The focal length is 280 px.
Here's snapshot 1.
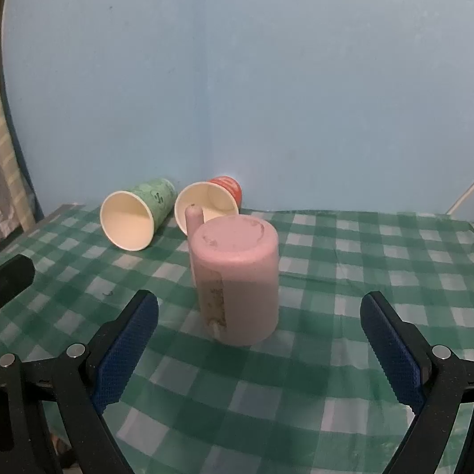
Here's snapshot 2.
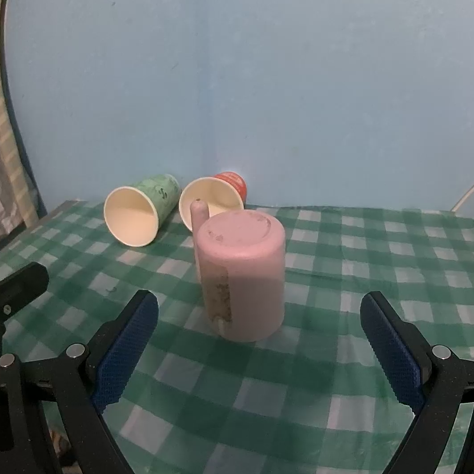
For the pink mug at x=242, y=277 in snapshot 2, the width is 7 centimeters.
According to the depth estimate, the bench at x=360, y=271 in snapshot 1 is 31 centimeters from the camera.
